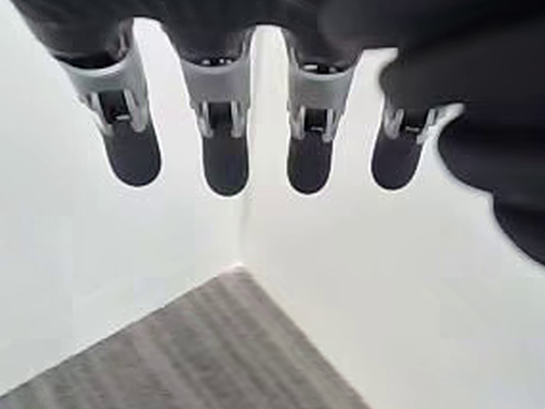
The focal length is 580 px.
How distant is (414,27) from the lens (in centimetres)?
6.3

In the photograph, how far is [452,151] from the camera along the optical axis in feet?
0.234

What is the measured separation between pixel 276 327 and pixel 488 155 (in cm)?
61.5

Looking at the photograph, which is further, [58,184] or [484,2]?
[58,184]

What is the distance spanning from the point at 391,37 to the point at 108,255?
610 mm

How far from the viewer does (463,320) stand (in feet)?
1.535

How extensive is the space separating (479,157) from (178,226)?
2.096ft

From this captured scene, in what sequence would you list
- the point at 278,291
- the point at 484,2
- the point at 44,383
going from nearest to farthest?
the point at 484,2 < the point at 44,383 < the point at 278,291

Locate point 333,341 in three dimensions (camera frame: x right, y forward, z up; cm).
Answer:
(7.3, 66.9, -15.8)

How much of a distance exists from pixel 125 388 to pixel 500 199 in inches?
23.35

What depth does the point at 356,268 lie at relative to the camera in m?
0.572

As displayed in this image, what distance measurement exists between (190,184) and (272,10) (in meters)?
0.577

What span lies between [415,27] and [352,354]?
61.8 centimetres

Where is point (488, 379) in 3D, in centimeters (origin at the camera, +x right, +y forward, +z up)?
(18.3, 47.4, -14.8)

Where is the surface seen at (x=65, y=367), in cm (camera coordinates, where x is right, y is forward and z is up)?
(-21.0, 62.8, -16.9)

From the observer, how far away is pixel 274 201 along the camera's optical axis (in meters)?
0.654

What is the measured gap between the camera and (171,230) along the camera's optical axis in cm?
68.9

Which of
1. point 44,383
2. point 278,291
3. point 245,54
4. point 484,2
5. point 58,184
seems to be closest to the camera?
point 484,2

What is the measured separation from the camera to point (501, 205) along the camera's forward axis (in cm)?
7.2

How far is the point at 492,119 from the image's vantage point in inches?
2.52

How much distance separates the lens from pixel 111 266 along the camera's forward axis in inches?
26.10

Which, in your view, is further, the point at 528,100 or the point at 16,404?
the point at 16,404
